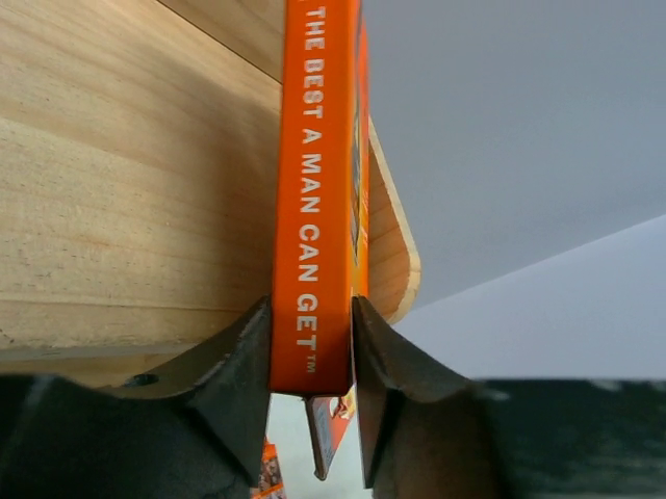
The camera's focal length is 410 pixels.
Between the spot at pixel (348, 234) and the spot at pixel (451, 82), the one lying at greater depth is the spot at pixel (451, 82).
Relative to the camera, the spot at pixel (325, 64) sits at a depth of 14.1 cm.
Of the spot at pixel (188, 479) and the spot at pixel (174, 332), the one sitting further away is the spot at pixel (174, 332).
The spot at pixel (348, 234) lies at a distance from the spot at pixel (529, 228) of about 67.8 cm.
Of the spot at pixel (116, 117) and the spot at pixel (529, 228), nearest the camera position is the spot at pixel (116, 117).
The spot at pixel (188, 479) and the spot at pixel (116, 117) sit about 15.8 cm from each other.
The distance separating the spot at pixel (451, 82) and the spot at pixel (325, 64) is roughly 28.2 cm.
